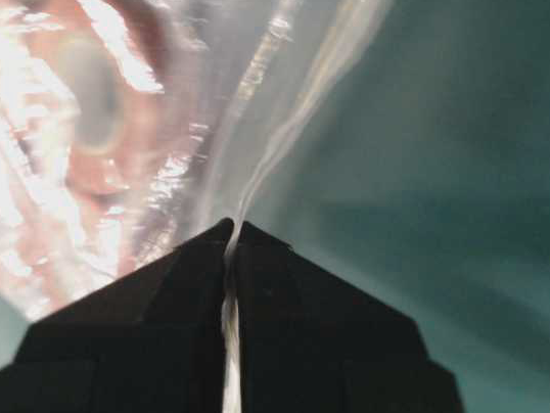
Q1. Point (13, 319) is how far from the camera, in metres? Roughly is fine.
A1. About 0.28 m.

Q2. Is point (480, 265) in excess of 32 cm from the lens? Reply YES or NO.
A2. NO.

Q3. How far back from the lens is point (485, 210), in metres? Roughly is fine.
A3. About 0.15 m.

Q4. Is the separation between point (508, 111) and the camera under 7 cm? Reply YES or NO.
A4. NO.

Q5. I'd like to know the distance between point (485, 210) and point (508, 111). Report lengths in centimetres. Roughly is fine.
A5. About 2 cm.

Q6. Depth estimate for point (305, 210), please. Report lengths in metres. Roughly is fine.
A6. About 0.18 m.

